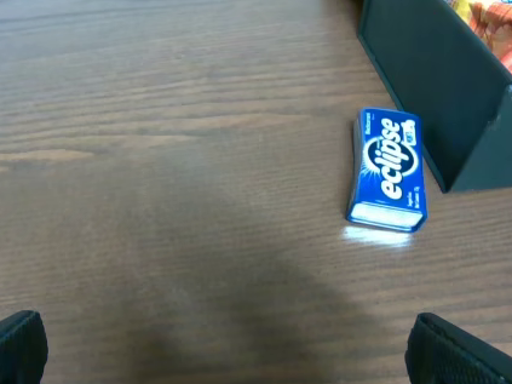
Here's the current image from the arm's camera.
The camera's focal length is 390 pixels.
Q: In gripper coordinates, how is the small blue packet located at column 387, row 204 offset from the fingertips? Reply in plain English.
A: In the gripper's frame, the offset from the fingertips to the small blue packet located at column 387, row 204 is 8.8 cm to the right, 2.5 cm down and 11.6 cm forward.
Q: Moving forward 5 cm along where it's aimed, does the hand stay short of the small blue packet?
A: yes
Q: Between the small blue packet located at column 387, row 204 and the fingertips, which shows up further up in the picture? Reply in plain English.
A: The small blue packet located at column 387, row 204 is further up in the picture.
